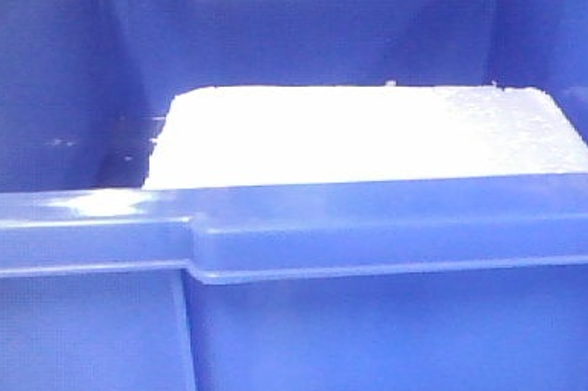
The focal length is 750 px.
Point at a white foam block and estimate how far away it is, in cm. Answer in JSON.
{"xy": [369, 136], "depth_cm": 45.2}
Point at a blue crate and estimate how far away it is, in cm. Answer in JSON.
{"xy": [338, 343], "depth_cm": 22.7}
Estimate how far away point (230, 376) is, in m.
0.232
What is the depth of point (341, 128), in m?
0.461
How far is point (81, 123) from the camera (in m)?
0.503
